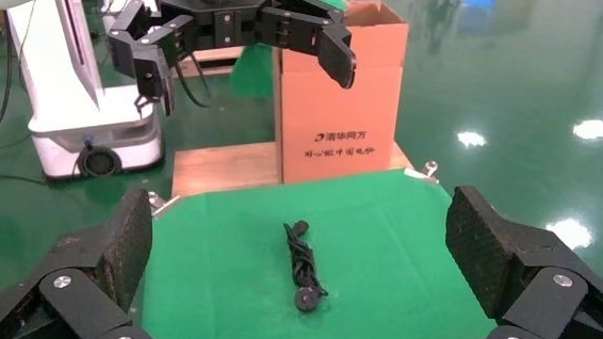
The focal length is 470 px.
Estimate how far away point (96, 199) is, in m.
2.318
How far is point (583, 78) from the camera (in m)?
2.946
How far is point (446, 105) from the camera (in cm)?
273.3
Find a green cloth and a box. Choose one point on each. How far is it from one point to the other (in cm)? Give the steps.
Green cloth: at (224, 320), depth: about 70.9 cm
Box: at (333, 120), depth: about 165.4 cm
Difference in the image plane: about 51.3 cm
Depth difference = 165.4 - 70.9 = 94.5 cm
Total distance = sqrt(difference in the image plane^2 + depth difference^2) = sqrt(51.3^2 + 94.5^2) = 107.5 cm
